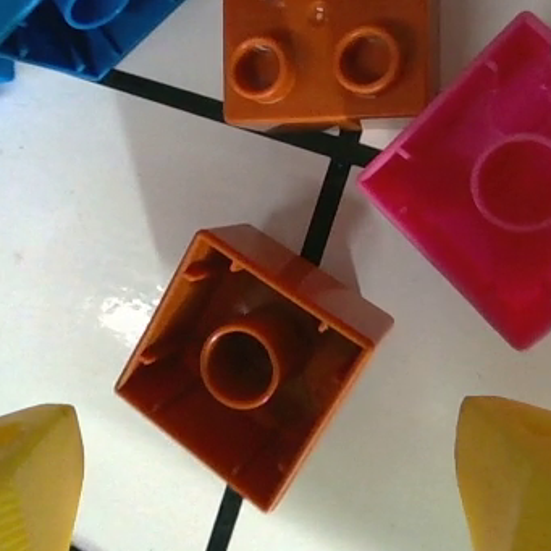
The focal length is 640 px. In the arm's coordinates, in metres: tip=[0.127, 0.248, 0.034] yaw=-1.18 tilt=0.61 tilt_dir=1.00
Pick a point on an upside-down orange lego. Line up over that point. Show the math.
Upside-down orange lego: pixel (256, 364)
Going straight down, the gripper lands at: (299, 407)
Offset right in the picture ≈ -0.007 m
Offset up in the picture ≈ 0.007 m
Picture right, in the arm's axes = (cos(yaw), sin(yaw)) = (cos(-1.18), sin(-1.18)) = (0.381, -0.925)
Picture up, in the arm's axes = (-sin(yaw), cos(yaw)) = (0.925, 0.381)
Move = offset right × picture right + offset up × picture up = -0.007 × (0.381, -0.925) + 0.007 × (0.925, 0.381) = (0.004, 0.009) m
Target = tip + move = (0.127, 0.248) + (0.004, 0.009) = (0.131, 0.257) m
Length of the move = √(0.004² + 0.009²) = 0.010 m
Lined up to begin with (within 0.02 m)? 0.010 < 0.02, so yes
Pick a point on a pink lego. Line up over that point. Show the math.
Pink lego: pixel (538, 199)
Going straight down, the gripper lands at: (299, 407)
Offset right in the picture ≈ 0.038 m
Offset up in the picture ≈ 0.034 m
Picture right, in the arm's axes = (cos(yaw), sin(yaw)) = (cos(-1.18), sin(-1.18)) = (0.381, -0.925)
Picture up, in the arm's axes = (-sin(yaw), cos(yaw)) = (0.925, 0.381)
Move = offset right × picture right + offset up × picture up = 0.038 × (0.381, -0.925) + 0.034 × (0.925, 0.381) = (0.046, -0.022) m
Target = tip + move = (0.127, 0.248) + (0.046, -0.022) = (0.173, 0.226) m
Length of the move = √(0.046² + (-0.022)²) = 0.051 m
Lined up to begin with (within 0.02 m)? 0.051 ≥ 0.02, so no
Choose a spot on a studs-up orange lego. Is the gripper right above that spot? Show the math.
Studs-up orange lego: pixel (325, 7)
Going straight down, the gripper lands at: (299, 407)
Offset right in the picture ≈ 0.010 m
Offset up in the picture ≈ 0.063 m
Picture right, in the arm's axes = (cos(yaw), sin(yaw)) = (cos(-1.18), sin(-1.18)) = (0.381, -0.925)
Picture up, in the arm's axes = (-sin(yaw), cos(yaw)) = (0.925, 0.381)
Move = offset right × picture right + offset up × picture up = 0.010 × (0.381, -0.925) + 0.063 × (0.925, 0.381) = (0.062, 0.015) m
Target = tip + move = (0.127, 0.248) + (0.062, 0.015) = (0.189, 0.263) m
Length of the move = √(0.062² + 0.015²) = 0.064 m
Lined up (within 0.02 m)? 0.064 ≥ 0.02, so no
